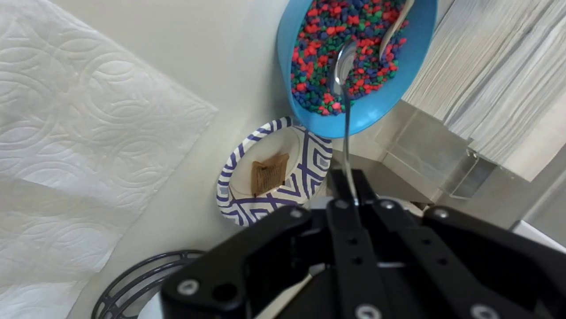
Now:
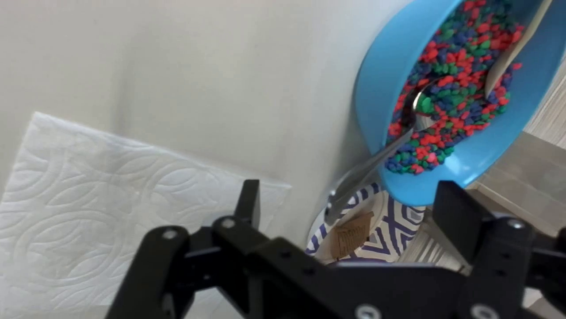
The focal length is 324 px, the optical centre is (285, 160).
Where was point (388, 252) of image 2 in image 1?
[299, 195]
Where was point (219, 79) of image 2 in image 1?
out of view
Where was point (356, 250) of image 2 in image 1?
[272, 191]
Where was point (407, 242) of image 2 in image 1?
[316, 186]
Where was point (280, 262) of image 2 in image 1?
on the gripper
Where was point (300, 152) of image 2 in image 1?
[227, 77]
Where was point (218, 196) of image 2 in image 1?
[151, 96]
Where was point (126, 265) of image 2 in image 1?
[55, 145]
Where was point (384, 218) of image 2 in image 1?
[298, 165]
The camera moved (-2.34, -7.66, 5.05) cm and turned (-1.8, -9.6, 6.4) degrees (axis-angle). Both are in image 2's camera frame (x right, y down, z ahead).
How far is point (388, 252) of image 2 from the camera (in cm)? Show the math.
In image 1: (299, 195)
Lens distortion: small
Without the rotation = (299, 195) rotated by (1.8, 9.6, -6.4) degrees = (357, 181)
Disparity in y = 181 - 252 = -71 px
Pixels from centre = 181 - 160 = 21 px
Depth = (focal length * move down - pixels from centre * move ahead) / disparity = (324 * (-7.66) - 21 * 5.05) / (-71) = (-2481.84 - 106.05) / (-71) = -2587.89 / (-71) = 36.4 cm
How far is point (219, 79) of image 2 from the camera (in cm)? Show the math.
In image 1: out of view, so can't triangulate
Depth: about 19.3 cm
